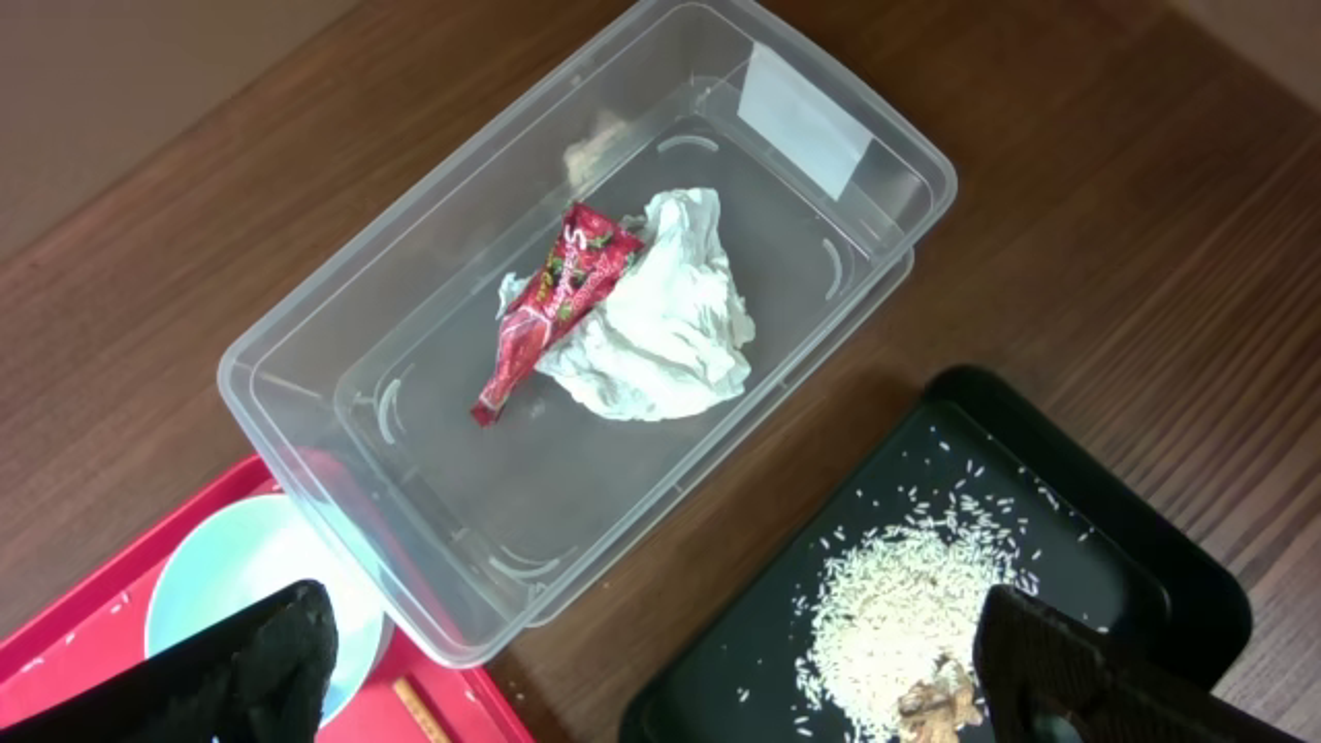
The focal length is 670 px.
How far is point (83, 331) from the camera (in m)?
0.426
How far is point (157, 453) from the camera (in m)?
0.403
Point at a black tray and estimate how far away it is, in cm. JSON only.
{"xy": [1130, 578], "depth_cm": 36.1}
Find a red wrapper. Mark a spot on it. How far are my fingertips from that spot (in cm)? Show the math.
Where the fingertips would meet: at (652, 616), depth ≈ 9.5 cm
Red wrapper: at (593, 248), depth ≈ 38.0 cm
Forward = object depth − fingertip depth = 38.0 − 9.5 = 28.5 cm
Right of the fingertips ≈ -3.4 cm
Down from the fingertips ≈ -10.4 cm
Total distance = √(forward² + right² + down²) = √(28.5² + (-3.4)² + (-10.4)²) = 30.5 cm
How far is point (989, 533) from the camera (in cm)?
36.8
